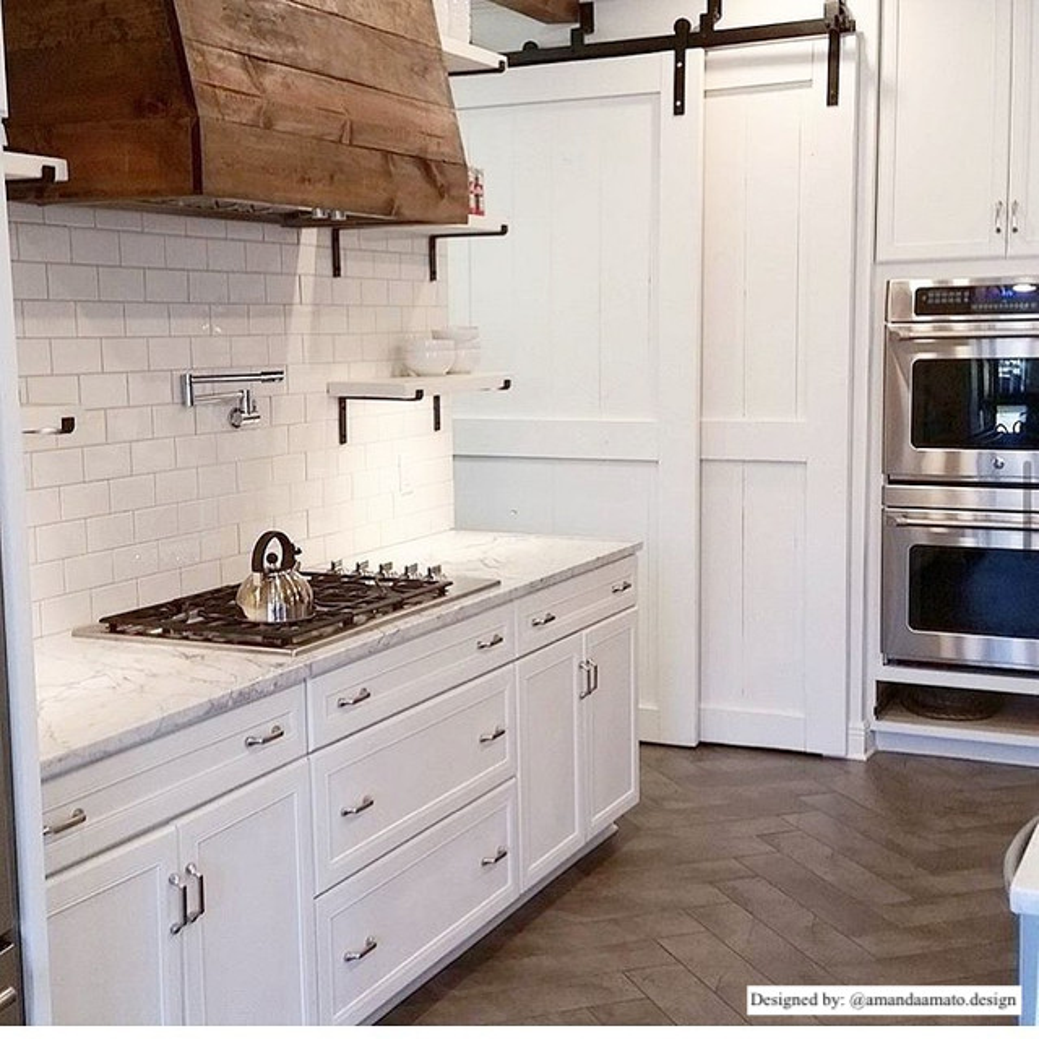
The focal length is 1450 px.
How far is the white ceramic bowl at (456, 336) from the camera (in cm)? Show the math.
Opposite edges: (432, 335), (479, 335)
Actual size ≈ 13.6 cm
Apparent size = 479 - 432 = 47 px
Distance from the camera = focal length × actual size / apparent size = 1450 × 13.6 / 47 = 419.6 cm
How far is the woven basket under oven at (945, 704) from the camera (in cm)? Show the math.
Opposite edges: (899, 701), (1001, 707)
Actual size ≈ 35.2 cm
Apparent size = √((1001 - 899)² + (707 - 701)²) = 102 px
Distance from the camera = focal length × actual size / apparent size = 1450 × 35.2 / 102 = 500.4 cm
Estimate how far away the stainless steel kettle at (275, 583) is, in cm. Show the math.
Opposite edges: (274, 530), (274, 625)
Actual size ≈ 19.8 cm
Apparent size = 625 - 530 = 95 px
Distance from the camera = focal length × actual size / apparent size = 1450 × 19.8 / 95 = 302.2 cm
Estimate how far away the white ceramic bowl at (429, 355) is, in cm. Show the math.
Opposite edges: (401, 355), (456, 355)
Actual size ≈ 14.8 cm
Apparent size = 456 - 401 = 55 px
Distance from the camera = focal length × actual size / apparent size = 1450 × 14.8 / 55 = 390.2 cm
